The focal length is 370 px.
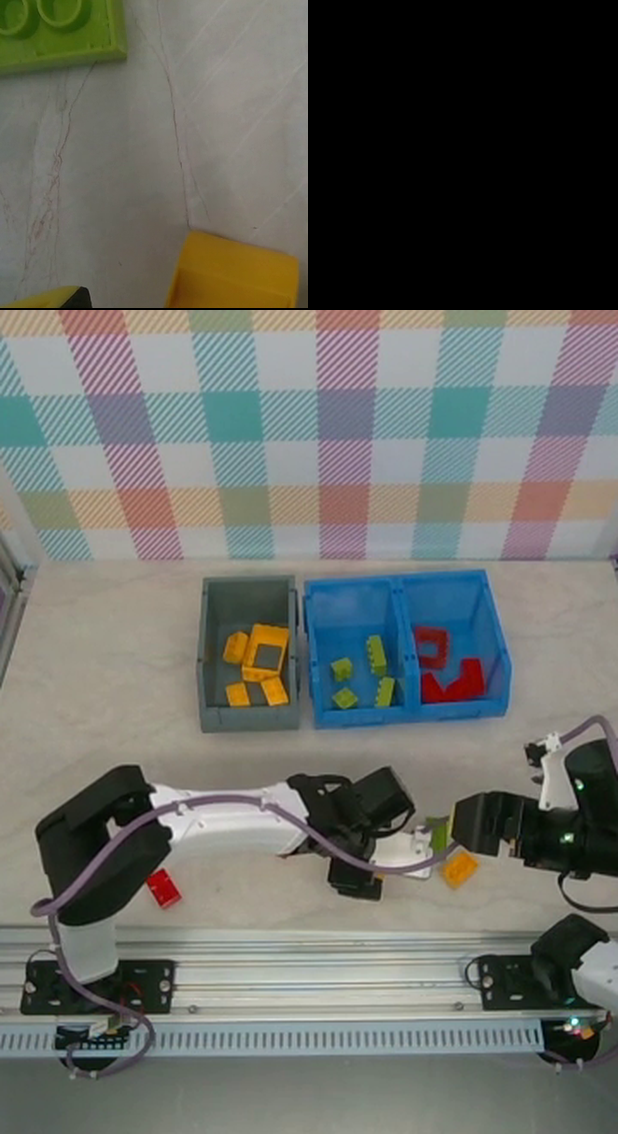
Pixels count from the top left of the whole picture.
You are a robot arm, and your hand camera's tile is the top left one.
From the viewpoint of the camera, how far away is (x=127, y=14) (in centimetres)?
11.3

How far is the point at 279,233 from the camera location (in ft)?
0.339

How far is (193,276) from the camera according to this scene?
3.63 inches

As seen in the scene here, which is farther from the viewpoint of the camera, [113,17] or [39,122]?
[39,122]

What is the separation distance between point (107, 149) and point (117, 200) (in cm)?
1.6

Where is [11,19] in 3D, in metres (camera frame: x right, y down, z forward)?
(-0.041, -0.039, 0.115)

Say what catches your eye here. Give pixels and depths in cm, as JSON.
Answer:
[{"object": "lime green lego", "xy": [18, 9], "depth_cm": 11.4}]

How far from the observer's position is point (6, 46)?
11.6 centimetres

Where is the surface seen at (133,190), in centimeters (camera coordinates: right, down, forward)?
(-0.6, 1.2, 11.6)

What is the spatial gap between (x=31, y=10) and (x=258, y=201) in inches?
3.32

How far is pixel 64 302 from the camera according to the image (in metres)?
0.080

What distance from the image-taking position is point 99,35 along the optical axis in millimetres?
108

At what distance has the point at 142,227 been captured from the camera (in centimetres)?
11.5

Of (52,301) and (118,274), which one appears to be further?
(118,274)

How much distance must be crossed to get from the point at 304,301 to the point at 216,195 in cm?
4.1

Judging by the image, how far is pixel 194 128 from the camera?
109mm
